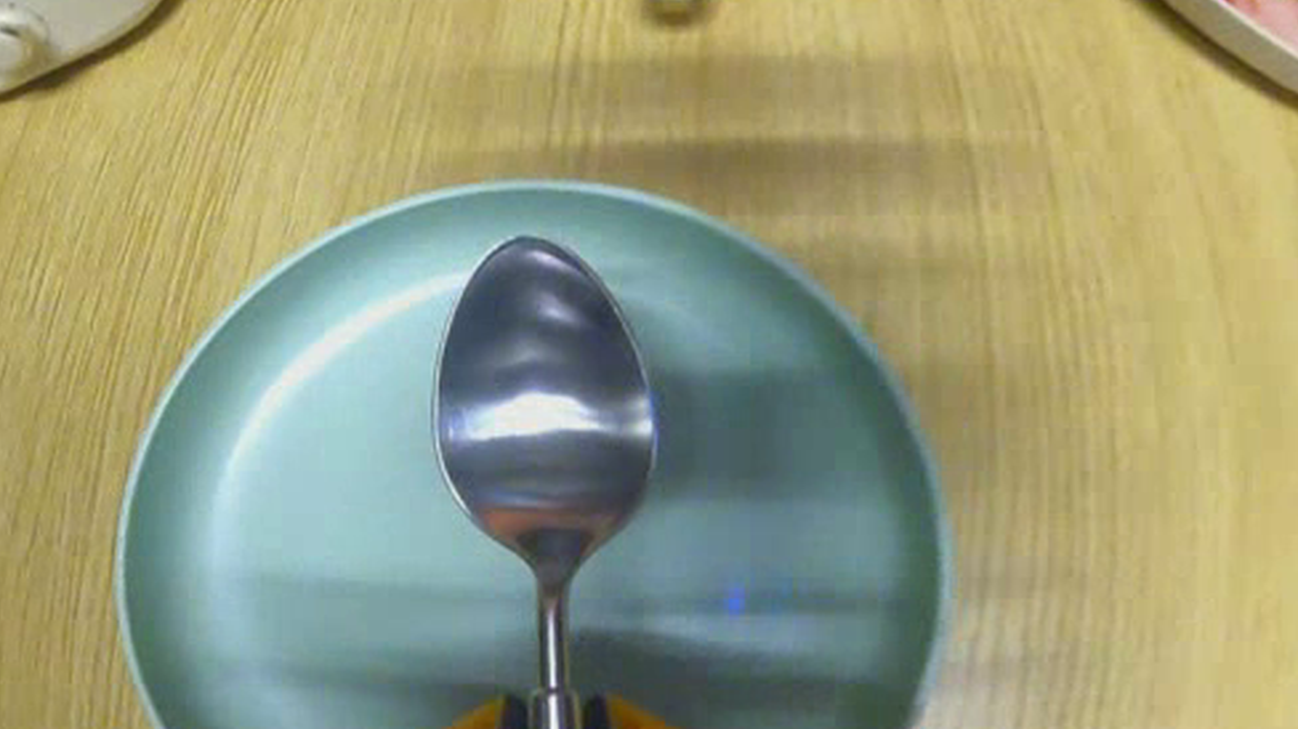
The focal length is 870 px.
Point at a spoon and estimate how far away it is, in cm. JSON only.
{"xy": [543, 397], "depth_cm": 16.0}
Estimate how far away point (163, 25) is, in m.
0.336
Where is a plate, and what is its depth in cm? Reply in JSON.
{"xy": [331, 610], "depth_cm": 22.7}
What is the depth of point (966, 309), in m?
0.235
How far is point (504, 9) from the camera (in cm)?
30.3
